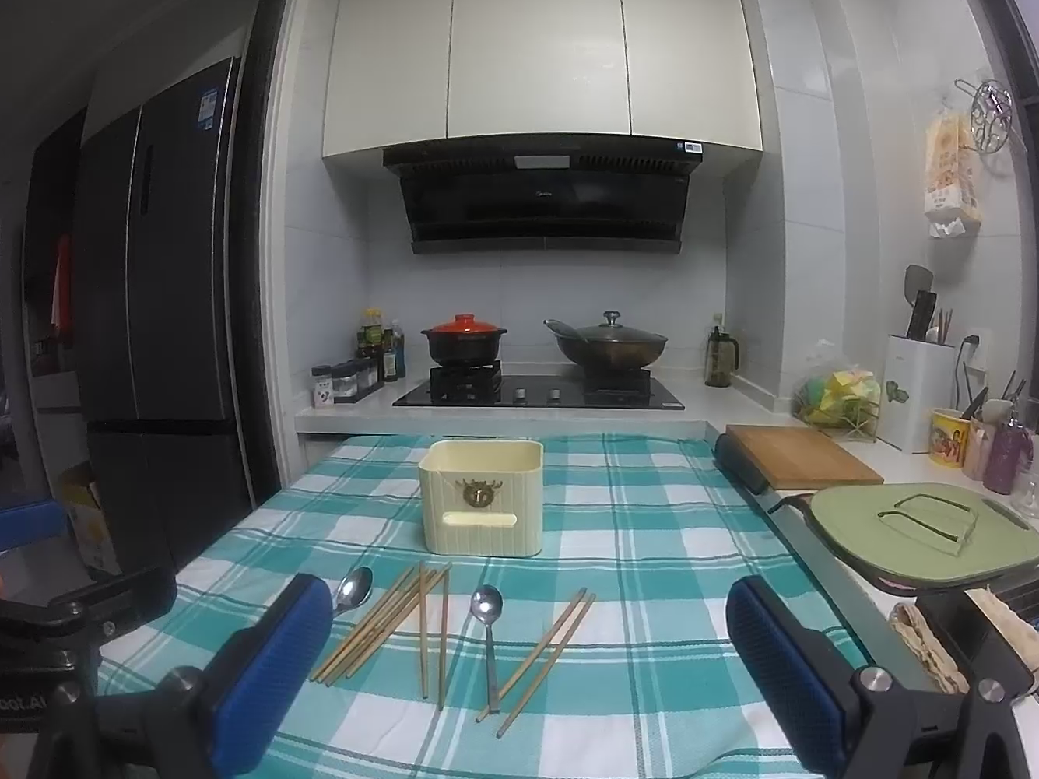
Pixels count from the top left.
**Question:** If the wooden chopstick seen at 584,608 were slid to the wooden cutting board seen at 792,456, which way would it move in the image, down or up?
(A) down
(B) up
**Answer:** B

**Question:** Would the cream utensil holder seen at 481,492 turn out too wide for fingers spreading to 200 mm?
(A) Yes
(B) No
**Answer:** B

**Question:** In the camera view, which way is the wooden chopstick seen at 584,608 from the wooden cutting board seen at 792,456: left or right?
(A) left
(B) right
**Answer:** A

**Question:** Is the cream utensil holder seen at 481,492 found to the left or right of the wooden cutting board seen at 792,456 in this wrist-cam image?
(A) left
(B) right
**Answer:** A

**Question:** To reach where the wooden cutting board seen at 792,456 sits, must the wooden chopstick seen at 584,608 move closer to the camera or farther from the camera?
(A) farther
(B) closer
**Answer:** A

